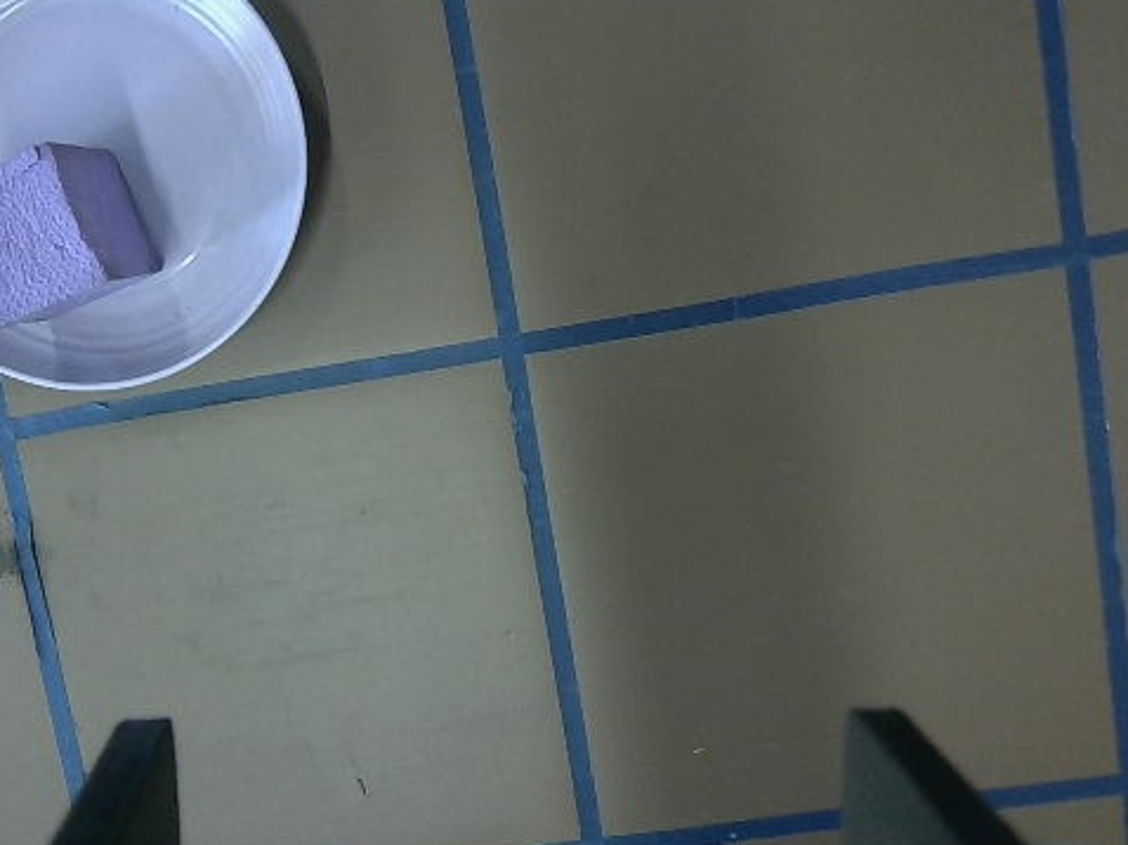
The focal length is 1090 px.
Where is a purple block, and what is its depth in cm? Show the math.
Pixel: (46, 232)
Endpoints: (14, 160), (77, 305)
Size in pixels = √((77 - 14)² + (305 - 160)²) = 158 px
Physical size ≈ 6.1 cm
Depth = focal length · physical size / size in pixels = 1090 · 6.1 / 158 = 42.1 cm
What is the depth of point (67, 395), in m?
0.505
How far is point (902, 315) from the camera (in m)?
0.468
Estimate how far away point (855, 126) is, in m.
0.461
